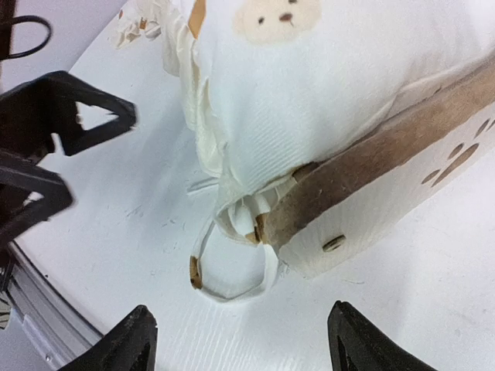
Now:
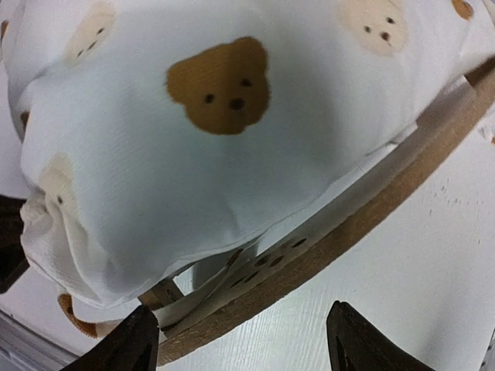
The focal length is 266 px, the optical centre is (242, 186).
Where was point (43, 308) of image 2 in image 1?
[88, 272]
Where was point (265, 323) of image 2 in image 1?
[389, 319]
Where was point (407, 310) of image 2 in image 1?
out of view
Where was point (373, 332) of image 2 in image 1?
on the gripper
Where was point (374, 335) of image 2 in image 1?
on the gripper
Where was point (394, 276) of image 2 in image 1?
out of view
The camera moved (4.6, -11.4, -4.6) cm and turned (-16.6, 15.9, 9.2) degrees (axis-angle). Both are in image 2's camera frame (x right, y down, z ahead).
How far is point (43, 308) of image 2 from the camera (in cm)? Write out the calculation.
Match in image 1: (88, 272)
Lens distortion: too large to triangulate
Estimated depth ≈ 28.1 cm
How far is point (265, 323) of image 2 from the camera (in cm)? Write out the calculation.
Match in image 1: (389, 319)
Lens distortion: too large to triangulate
Estimated depth ≈ 25.5 cm
